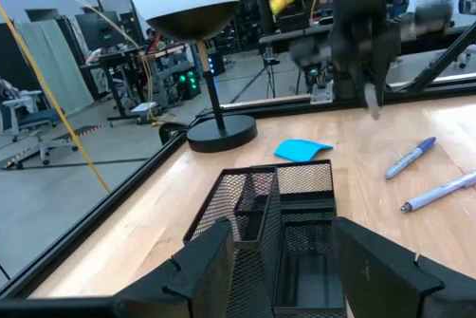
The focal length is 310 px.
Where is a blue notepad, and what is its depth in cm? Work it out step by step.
Location: (302, 150)
Endpoints: (274, 150), (322, 150)
Apparent size = 322 - 274 = 48 px
Actual size: about 8.6 cm
Depth = focal length * actual size / apparent size = 310 * 8.6 / 48 = 55.5 cm
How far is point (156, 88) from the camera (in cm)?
494.6
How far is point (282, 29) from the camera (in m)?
1.211
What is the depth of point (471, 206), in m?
0.339
